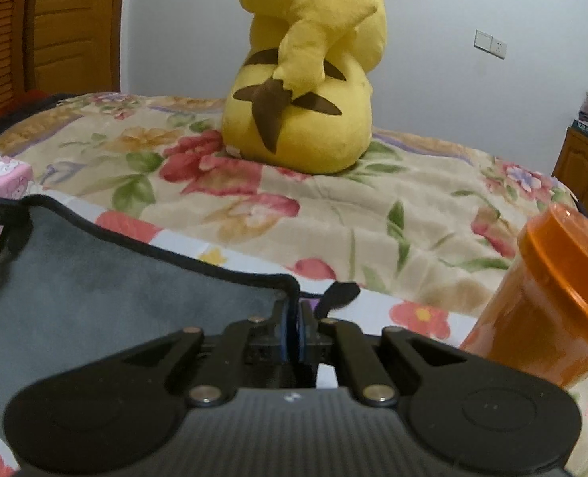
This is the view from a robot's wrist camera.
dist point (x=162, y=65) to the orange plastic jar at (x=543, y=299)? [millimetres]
Approximately 1798mm
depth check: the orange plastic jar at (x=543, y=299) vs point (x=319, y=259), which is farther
Point (x=319, y=259)
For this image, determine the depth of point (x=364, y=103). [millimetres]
Approximately 411mm
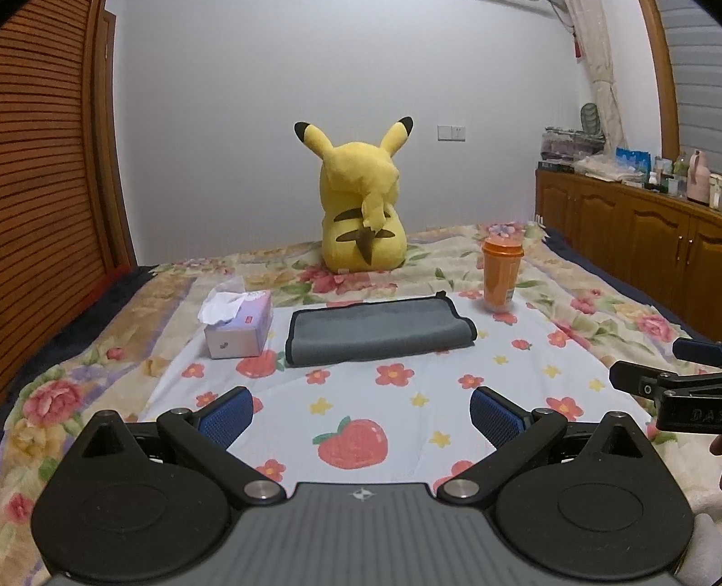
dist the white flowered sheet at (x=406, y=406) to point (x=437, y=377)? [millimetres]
Approximately 74mm
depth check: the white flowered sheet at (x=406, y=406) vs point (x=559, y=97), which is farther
Point (x=559, y=97)
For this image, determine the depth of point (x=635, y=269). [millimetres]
Approximately 1154mm
